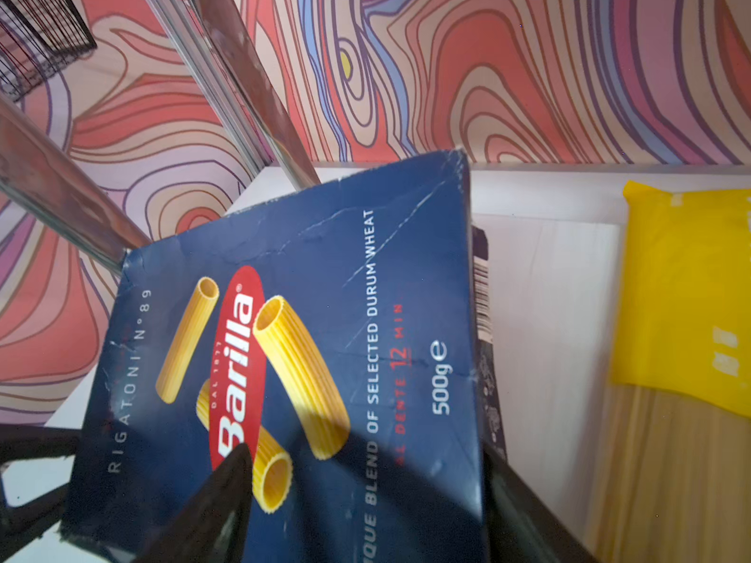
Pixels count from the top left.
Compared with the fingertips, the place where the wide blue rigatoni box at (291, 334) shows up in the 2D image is higher.
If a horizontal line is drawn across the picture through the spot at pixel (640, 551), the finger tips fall above it.
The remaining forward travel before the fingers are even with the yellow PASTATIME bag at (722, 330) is 61 mm.
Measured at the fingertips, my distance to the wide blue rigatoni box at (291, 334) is 43 mm.
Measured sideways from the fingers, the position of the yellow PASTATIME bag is 177 mm to the right.
